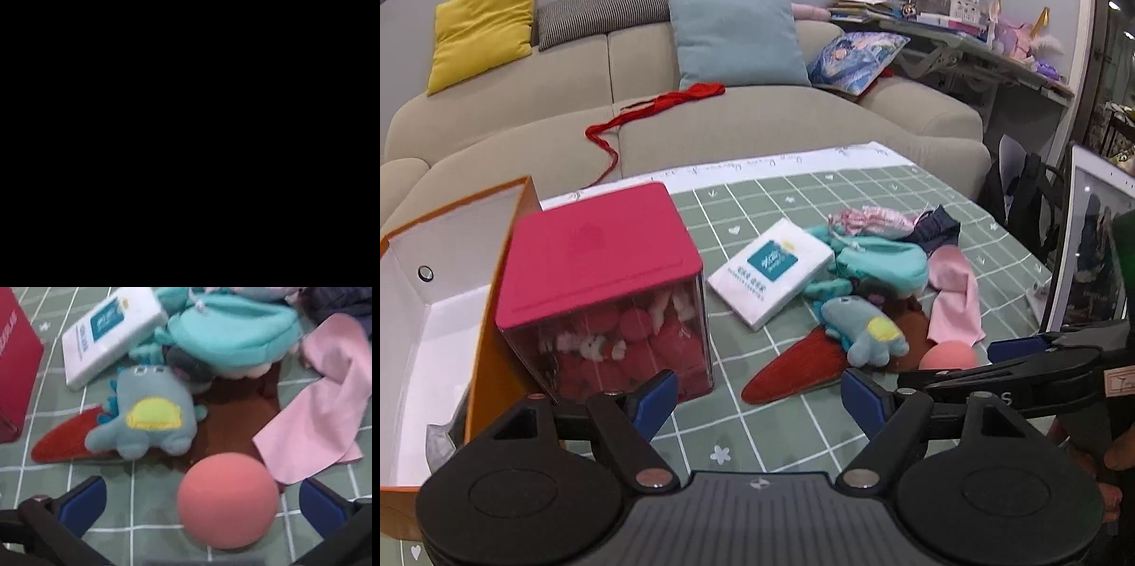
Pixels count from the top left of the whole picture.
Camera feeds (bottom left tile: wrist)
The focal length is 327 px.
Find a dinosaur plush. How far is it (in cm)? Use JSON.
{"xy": [148, 418], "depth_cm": 18.4}
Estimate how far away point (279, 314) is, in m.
0.220
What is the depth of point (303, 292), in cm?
25.7
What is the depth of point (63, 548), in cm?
6.9
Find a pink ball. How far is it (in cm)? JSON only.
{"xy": [227, 499], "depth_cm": 14.7}
